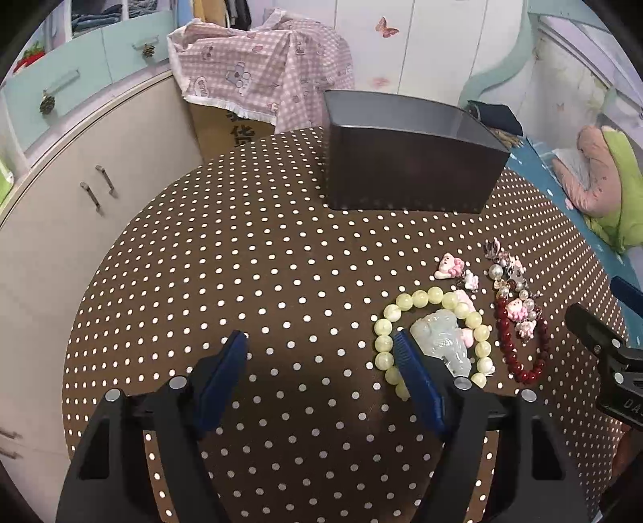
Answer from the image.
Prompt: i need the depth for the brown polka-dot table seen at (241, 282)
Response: 14.8 centimeters

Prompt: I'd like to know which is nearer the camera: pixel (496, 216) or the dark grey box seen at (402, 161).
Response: the dark grey box seen at (402, 161)

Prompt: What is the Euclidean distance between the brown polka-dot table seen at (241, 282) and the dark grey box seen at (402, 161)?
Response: 13.0 centimeters

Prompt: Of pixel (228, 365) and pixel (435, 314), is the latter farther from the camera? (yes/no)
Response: yes

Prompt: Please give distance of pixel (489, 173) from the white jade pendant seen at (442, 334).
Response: 13.5 centimeters

